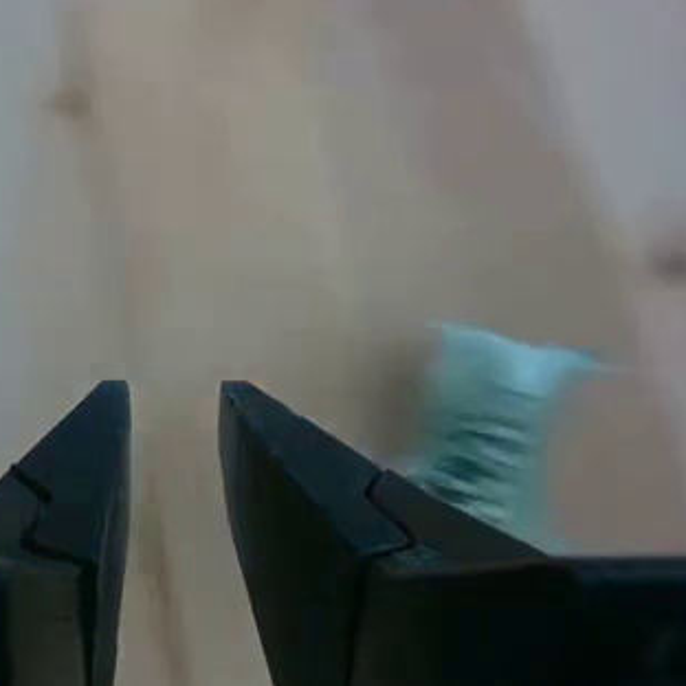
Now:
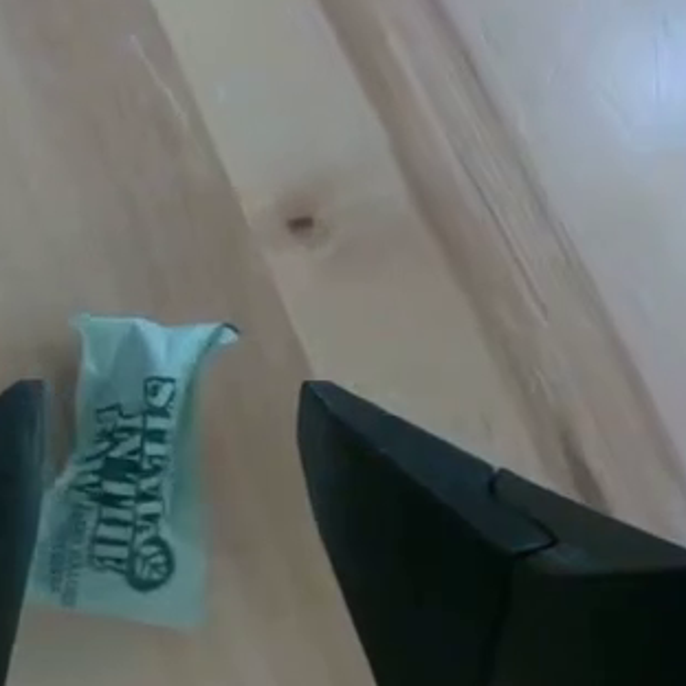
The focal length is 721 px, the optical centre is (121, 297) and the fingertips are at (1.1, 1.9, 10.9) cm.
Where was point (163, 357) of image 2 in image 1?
[516, 373]
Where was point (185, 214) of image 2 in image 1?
[555, 240]
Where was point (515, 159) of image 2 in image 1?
out of view
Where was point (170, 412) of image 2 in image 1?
[523, 425]
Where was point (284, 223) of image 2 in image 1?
[667, 257]
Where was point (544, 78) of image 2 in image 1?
out of view
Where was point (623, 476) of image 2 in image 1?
out of view
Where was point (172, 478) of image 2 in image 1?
[519, 485]
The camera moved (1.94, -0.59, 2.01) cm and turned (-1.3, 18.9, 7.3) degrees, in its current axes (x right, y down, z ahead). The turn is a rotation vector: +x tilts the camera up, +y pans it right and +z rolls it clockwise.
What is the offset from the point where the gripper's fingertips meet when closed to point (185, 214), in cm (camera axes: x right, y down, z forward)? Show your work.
In image 1: (555, 240)
Lens distortion: small
With the camera's turn undone = (555, 240) rotated by (1.3, -18.9, -7.3) degrees = (267, 197)
Disparity in x = 267 - 185 = 82 px
Pixels from centre = 267 - 121 = 146 px
Depth = (focal length × move right - pixels from centre × move ahead) / disparity = (721 × 1.94 - 146 × 2.01) / 82 = (1398.74 - 293.46) / 82 = 1105.28 / 82 = 13.5 cm
Right of the camera = (x - centre x) × depth / focal length = (185 - 121) × 13.5 / 721 = 1.2 cm
Down from the camera = (y - centre y) × depth / focal length = (214 - 297) × 13.5 / 721 = -1.6 cm
Offset = (right, down, depth) - fingertips = (1.2, -1.6, 13.5) - (1.1, 1.9, 10.9) = (0.1, -3.5, 2.6) cm
Would closing now pinch that exact spot? no
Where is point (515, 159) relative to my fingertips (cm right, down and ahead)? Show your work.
In image 1: out of view, so can't triangulate
Depth by eye ≈ 13.8 cm
Right of the camera = (x - centre x) × depth / focal length = (515 - 121) × 13.8 / 721 = 7.5 cm
Down from the camera = (y - centre y) × depth / focal length = (159 - 297) × 13.8 / 721 = -2.6 cm
Offset = (right, down, depth) - fingertips = (7.5, -2.6, 13.8) - (1.1, 1.9, 10.9) = (6.4, -4.5, 2.9) cm
Would closing now pinch that exact spot? no
